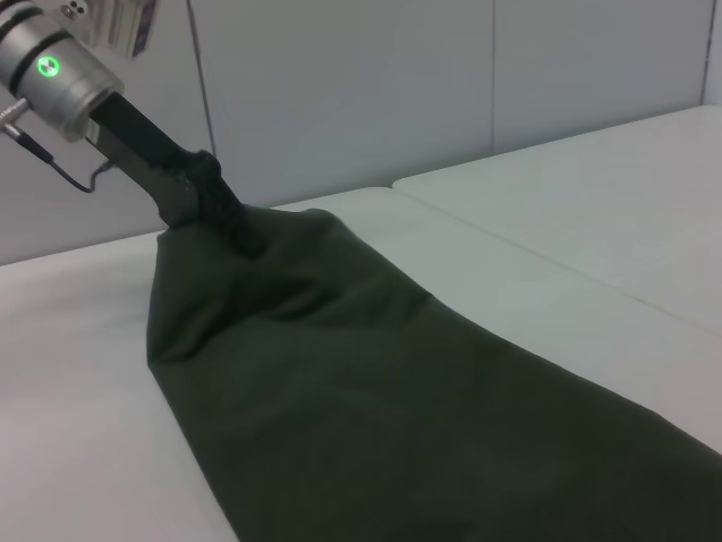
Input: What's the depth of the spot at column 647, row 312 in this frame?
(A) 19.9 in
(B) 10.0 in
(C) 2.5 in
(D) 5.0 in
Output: A
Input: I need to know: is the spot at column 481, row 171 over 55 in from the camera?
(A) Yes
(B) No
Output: B
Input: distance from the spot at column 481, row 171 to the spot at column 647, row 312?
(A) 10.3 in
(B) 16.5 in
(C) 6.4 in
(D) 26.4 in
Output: B
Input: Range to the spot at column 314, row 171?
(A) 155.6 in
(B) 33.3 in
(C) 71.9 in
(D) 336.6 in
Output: B
